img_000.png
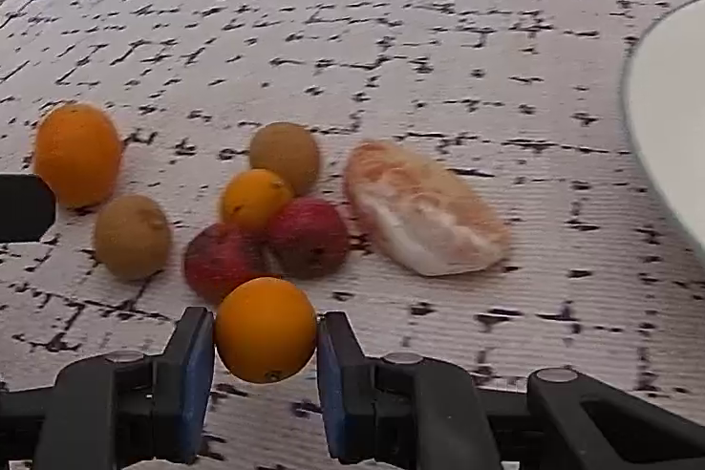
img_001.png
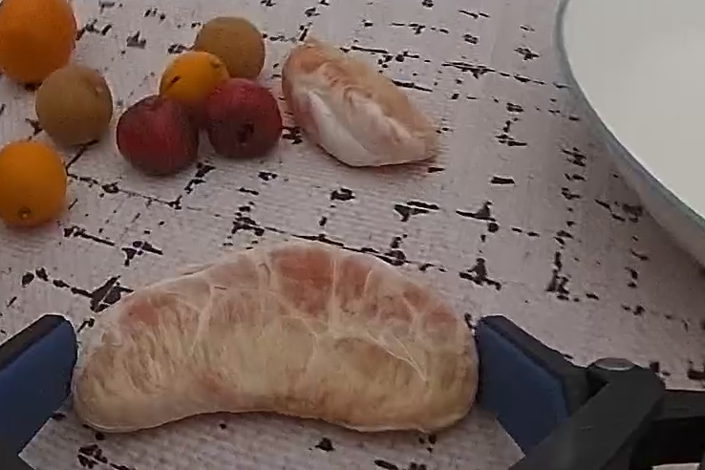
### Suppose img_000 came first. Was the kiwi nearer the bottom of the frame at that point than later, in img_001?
Yes.

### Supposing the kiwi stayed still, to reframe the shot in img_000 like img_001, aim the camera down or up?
Down.

